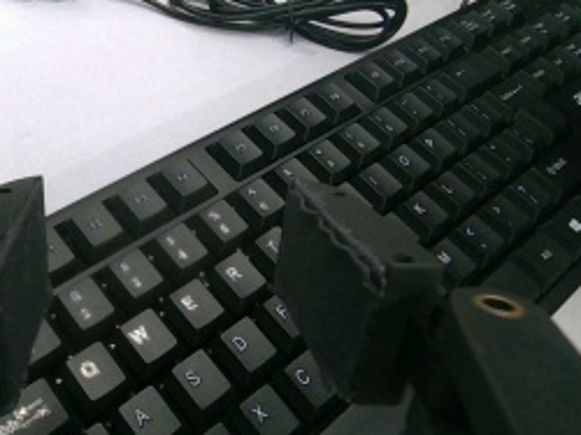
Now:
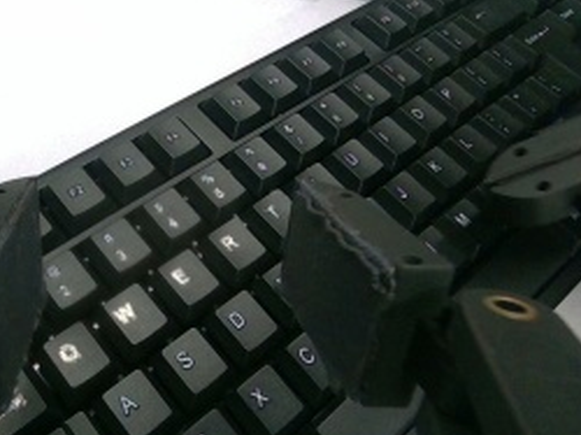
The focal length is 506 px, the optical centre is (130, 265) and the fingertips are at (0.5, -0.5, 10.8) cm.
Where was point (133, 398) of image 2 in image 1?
[146, 412]
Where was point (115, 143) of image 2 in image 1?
[130, 181]
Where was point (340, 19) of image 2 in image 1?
[335, 73]
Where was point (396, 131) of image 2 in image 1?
[384, 176]
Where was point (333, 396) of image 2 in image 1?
[326, 415]
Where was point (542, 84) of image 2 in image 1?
[516, 137]
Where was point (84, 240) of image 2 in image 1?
[103, 268]
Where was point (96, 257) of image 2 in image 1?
[113, 283]
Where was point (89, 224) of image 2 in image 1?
[107, 254]
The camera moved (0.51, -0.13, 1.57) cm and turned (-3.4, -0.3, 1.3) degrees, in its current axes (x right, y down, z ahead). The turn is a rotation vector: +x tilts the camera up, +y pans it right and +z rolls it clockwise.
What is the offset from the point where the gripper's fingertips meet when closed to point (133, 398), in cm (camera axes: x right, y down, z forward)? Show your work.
Match in image 1: (146, 412)
Lens distortion: small
Without the rotation = (146, 412) rotated by (3.4, 0.3, -1.3) degrees = (151, 380)
Disparity in x = 151 − 133 = 18 px
Pixels from centre = 151 − 130 = 21 px
Depth = (focal length × move right − pixels from centre × move ahead) ÷ disparity = (506 × 0.51 − 21 × 1.57) ÷ 18 = (258.06 − 32.97) ÷ 18 = 225.09 ÷ 18 = 12.5 cm
Right of the camera = (x − centre x) × depth ÷ focal length = (133 − 130) × 12.5 ÷ 506 = 0.1 cm
Down from the camera = (y − centre y) × depth ÷ focal length = (398 − 265) × 12.5 ÷ 506 = 3.3 cm
Offset = (right, down, depth) − fingertips = (0.1, 3.3, 12.5) − (0.5, -0.5, 10.8) = (-0.4, 3.8, 1.7) cm
Between the fingers? no
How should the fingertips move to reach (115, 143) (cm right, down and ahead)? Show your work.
Match in image 1: (130, 181)
Lens distortion: small
Without the rotation = (130, 181) rotated by (3.4, 0.3, -1.3) degrees = (130, 150)
Disparity in x = 130 − 115 = 15 px
Pixels from centre = 130 − 130 = 0 px
Depth = (focal length × move right − pixels from centre × move ahead) ÷ disparity = (506 × 0.51 − 0 × 1.57) ÷ 15 = (258.06 − 0) ÷ 15 = 258.06 ÷ 15 = 17.2 cm
Right of the camera = (x − centre x) × depth ÷ focal length = (115 − 130) × 17.2 ÷ 506 = -0.5 cm
Down from the camera = (y − centre y) × depth ÷ focal length = (143 − 265) × 17.2 ÷ 506 = -4.1 cm
Offset = (right, down, depth) − fingertips = (-0.5, -4.1, 17.2) − (0.5, -0.5, 10.8) = (-1.0, -3.6, 6.4) cm
Between the fingers? no
